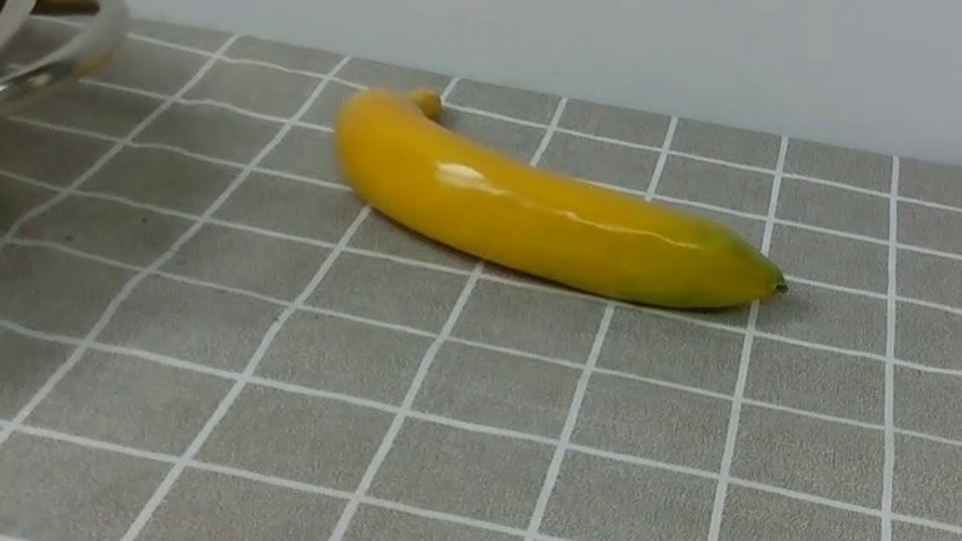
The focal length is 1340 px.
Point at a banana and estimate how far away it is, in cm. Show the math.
Location: (522, 217)
Endpoints: (337, 122), (736, 306)
Size in the image = √((736 - 337)² + (306 - 122)²) = 439 px
Actual size ≈ 16.7 cm
Depth = focal length · actual size / size in the image = 1340 · 16.7 / 439 = 51.0 cm
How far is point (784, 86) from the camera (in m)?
0.598
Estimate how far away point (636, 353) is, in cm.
44.9
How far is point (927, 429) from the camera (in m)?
0.432
